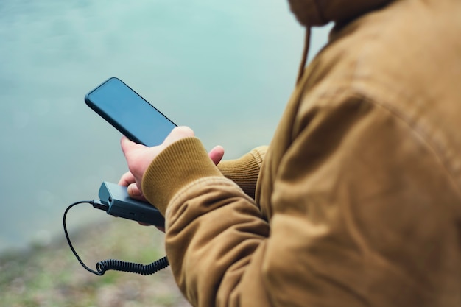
Measure the width of the smartphone from the image. [cm] Roughly is fine. Leave out the unit. 6
closer one? the knit cuff at pixel [176, 171] / the smartphone knit cuff
So how long's the knit cuff at pixel [176, 171] in cm? Roughly is fine. Leave out the unit. 9
